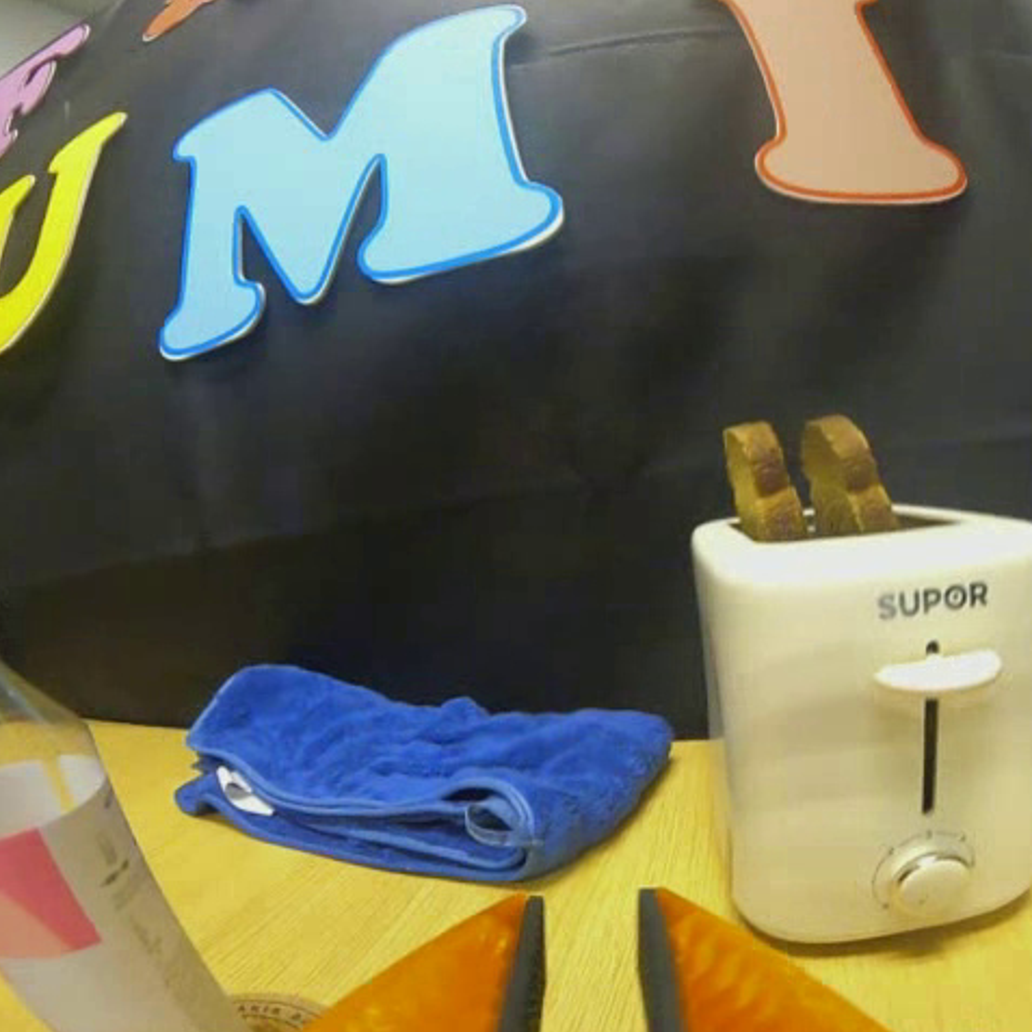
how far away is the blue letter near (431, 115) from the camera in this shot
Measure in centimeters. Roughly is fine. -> It's 38 centimetres away.
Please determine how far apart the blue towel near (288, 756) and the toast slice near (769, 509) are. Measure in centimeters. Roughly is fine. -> ~33 centimetres
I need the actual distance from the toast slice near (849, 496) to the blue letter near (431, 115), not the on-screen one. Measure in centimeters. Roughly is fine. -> Approximately 43 centimetres.
